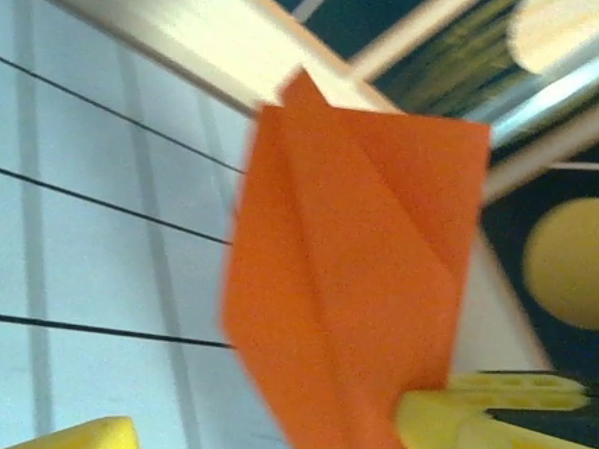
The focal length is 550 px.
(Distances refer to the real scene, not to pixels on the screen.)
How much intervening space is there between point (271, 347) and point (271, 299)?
20 mm

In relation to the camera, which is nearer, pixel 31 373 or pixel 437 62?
pixel 31 373

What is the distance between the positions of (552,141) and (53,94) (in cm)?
69.6

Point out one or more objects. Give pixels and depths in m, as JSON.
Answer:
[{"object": "paper plane", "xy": [345, 311], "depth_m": 0.207}]

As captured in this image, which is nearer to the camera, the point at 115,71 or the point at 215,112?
the point at 115,71

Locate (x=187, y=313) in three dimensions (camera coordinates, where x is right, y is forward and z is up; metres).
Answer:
(-0.082, 0.404, -0.065)

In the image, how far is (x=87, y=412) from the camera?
29.8 cm

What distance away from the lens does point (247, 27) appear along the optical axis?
0.594 metres

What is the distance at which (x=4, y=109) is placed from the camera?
364mm

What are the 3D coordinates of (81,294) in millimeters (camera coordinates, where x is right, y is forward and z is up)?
(-135, 336, -44)

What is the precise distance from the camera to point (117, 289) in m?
0.362

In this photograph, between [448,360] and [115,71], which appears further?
[115,71]

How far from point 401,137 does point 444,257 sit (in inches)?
1.82

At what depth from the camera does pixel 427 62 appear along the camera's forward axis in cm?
73.4

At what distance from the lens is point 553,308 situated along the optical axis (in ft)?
2.478

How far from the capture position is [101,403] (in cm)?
30.8

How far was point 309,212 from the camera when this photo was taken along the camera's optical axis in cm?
20.9
